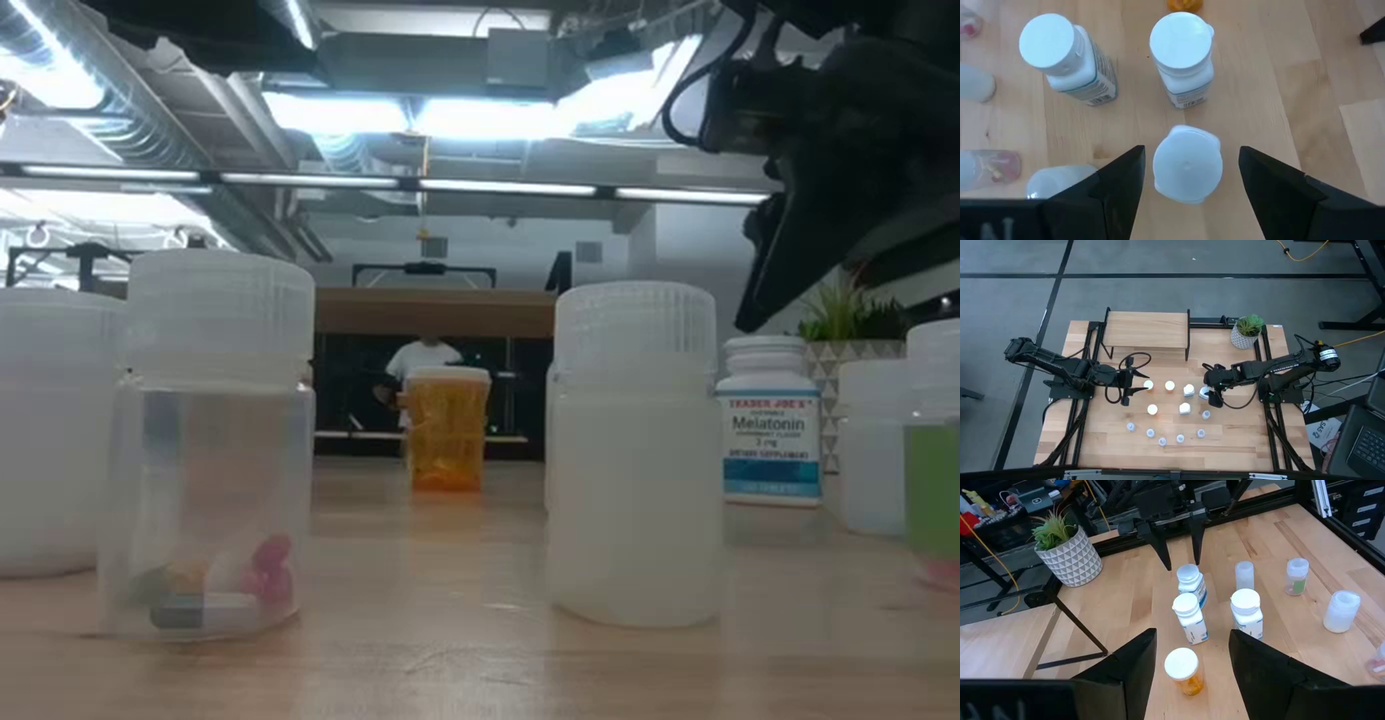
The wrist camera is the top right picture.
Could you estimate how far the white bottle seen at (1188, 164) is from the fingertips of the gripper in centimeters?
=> about 0.8 cm
